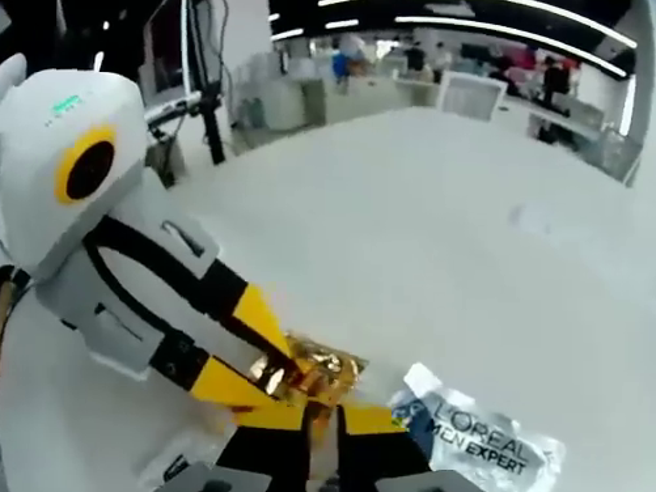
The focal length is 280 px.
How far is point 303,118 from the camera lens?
3078 millimetres

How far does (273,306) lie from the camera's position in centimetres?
18.9

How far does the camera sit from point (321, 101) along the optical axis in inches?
112.64

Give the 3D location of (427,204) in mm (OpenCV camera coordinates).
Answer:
(109, -47, 290)

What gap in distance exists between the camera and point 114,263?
9.74 inches

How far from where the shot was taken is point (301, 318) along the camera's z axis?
17.9 cm

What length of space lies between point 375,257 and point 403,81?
2338 mm

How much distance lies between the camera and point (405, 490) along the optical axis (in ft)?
0.143

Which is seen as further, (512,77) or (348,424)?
(512,77)

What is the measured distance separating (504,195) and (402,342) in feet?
0.896

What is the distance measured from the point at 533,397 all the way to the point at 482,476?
61 millimetres

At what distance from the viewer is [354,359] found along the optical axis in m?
0.145

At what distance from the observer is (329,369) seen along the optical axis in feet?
0.464

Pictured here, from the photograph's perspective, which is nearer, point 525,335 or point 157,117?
point 525,335

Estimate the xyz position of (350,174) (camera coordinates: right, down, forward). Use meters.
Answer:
(0.030, -0.095, 0.361)

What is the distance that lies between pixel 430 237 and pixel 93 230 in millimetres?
250

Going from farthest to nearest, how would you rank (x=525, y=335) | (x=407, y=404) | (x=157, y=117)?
(x=157, y=117) > (x=525, y=335) > (x=407, y=404)

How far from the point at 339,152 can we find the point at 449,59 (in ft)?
11.818

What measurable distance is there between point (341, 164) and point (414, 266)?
231 mm

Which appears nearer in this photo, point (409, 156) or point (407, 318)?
point (407, 318)

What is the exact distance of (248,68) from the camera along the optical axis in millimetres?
2879

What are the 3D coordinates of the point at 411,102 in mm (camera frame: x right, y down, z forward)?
(710, -1243, 2077)

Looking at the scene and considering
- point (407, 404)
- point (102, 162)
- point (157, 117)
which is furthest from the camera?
point (157, 117)
